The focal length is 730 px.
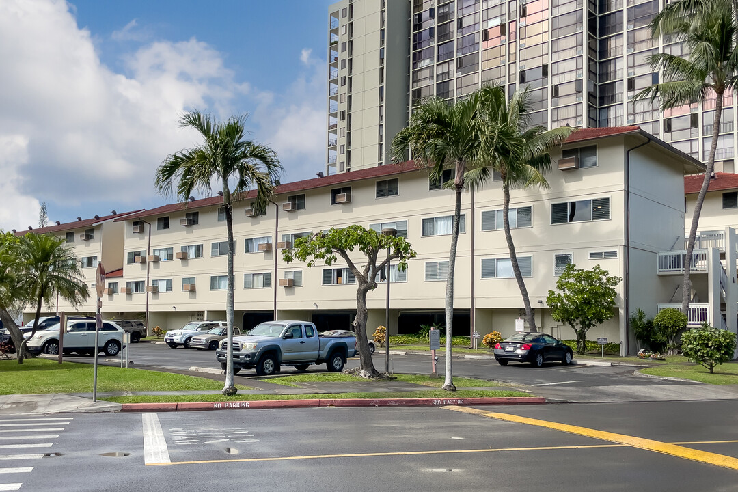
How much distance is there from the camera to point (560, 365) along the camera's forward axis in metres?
30.6

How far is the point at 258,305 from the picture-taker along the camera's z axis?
54594 mm

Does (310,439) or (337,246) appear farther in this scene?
(337,246)

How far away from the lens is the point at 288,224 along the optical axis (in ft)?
174

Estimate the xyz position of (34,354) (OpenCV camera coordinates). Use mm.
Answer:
(-14325, 4639, 31094)

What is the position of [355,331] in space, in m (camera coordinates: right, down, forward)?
(-0.42, 2.71, 22.92)

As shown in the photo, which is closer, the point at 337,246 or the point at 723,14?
the point at 337,246

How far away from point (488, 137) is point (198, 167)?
7.41 m

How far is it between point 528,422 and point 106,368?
1633 cm

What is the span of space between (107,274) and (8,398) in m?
52.7

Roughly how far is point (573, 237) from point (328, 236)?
780 inches

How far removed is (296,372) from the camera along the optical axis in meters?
24.6

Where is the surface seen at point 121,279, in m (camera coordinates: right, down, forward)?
(-22.86, 3.06, 67.00)

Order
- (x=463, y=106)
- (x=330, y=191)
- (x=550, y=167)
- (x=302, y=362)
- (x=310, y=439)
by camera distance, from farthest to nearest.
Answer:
(x=330, y=191) → (x=550, y=167) → (x=302, y=362) → (x=463, y=106) → (x=310, y=439)

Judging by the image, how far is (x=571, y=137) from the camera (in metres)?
39.4

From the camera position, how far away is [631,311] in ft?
121

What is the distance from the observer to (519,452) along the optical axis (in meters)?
10.3

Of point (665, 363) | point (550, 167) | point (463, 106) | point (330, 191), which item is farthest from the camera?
point (330, 191)

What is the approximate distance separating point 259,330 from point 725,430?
14.6m

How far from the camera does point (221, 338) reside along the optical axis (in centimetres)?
4181

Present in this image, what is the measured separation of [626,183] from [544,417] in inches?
981

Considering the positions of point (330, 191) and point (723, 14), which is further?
point (330, 191)

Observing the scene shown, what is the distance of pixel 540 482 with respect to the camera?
8188 mm
